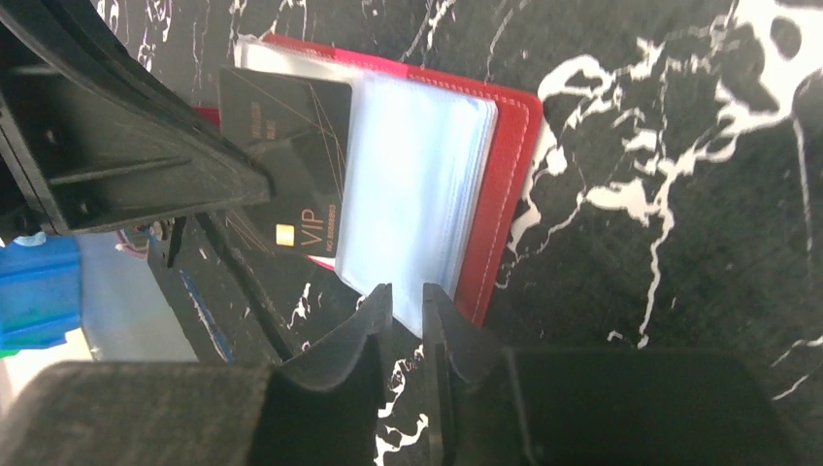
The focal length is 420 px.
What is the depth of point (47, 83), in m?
0.150
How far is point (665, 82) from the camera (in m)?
0.111
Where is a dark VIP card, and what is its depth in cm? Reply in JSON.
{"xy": [283, 112], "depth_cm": 17.7}
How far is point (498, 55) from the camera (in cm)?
14.1
